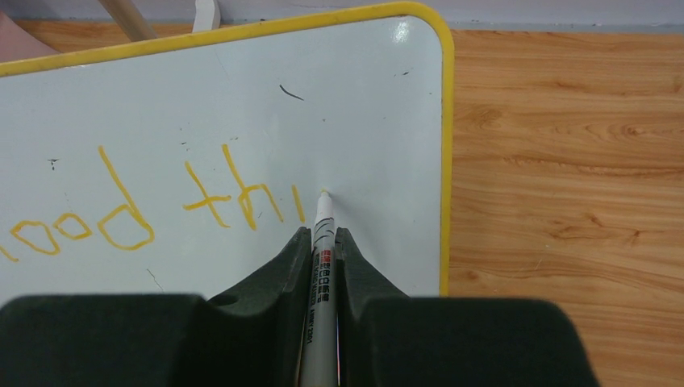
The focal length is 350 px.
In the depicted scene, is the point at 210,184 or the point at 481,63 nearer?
the point at 210,184

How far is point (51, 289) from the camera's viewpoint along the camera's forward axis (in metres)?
0.22

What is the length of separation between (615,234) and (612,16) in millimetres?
313

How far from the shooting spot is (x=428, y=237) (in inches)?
8.42

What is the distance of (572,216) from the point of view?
35.0cm

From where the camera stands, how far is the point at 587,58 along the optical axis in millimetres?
427

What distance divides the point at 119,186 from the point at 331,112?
126 mm

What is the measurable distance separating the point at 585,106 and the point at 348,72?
0.36 m

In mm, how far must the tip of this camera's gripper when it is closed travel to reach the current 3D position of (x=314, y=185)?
57

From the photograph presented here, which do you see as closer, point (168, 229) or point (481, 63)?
point (168, 229)

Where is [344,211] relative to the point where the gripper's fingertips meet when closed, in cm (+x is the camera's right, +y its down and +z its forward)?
(0.9, -0.8, 5.8)

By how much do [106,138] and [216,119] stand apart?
5.9cm

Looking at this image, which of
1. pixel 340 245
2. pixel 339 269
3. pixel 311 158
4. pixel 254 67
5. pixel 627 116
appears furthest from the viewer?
pixel 627 116

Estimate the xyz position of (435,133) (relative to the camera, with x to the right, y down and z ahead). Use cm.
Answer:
(5.1, -3.1, 18.5)

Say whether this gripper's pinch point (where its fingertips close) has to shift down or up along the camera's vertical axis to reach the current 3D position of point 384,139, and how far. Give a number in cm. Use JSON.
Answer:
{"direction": "up", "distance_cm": 4.8}

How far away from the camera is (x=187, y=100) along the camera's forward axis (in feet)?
0.57

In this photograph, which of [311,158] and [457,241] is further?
[457,241]

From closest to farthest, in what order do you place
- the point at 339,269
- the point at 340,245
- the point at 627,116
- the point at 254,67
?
the point at 339,269
the point at 340,245
the point at 254,67
the point at 627,116

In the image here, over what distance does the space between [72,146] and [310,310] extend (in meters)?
0.17

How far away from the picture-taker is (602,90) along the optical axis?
40.6 centimetres

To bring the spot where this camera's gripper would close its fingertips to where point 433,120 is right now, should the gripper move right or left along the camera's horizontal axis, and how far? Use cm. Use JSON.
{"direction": "right", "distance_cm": 5.6}

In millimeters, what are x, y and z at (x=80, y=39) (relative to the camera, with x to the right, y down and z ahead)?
(-400, -236, 530)

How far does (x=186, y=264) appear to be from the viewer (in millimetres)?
223

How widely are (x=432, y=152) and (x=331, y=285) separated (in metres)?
0.11

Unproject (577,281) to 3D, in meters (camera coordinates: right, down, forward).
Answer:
(0.226, 0.085, 0.325)

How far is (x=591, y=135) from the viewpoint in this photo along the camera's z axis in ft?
1.26

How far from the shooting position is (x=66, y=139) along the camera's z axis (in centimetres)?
17.9
